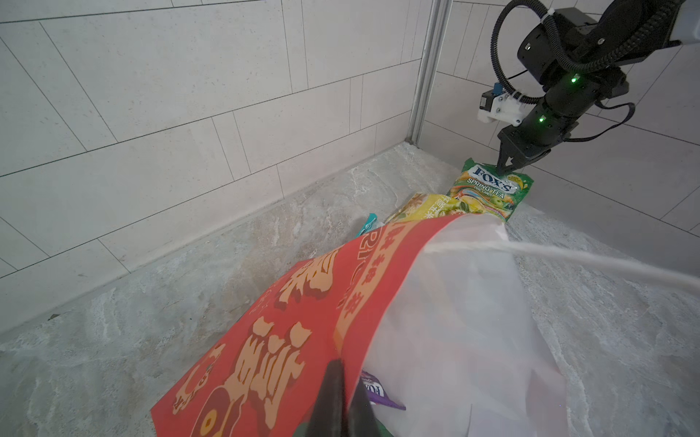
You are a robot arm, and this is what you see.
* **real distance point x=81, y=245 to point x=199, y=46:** 36.1 cm
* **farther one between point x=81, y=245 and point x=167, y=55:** Point x=81, y=245
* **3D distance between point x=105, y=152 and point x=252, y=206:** 25.0 cm
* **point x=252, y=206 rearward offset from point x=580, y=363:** 21.4 cm
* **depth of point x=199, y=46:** 35.9 cm
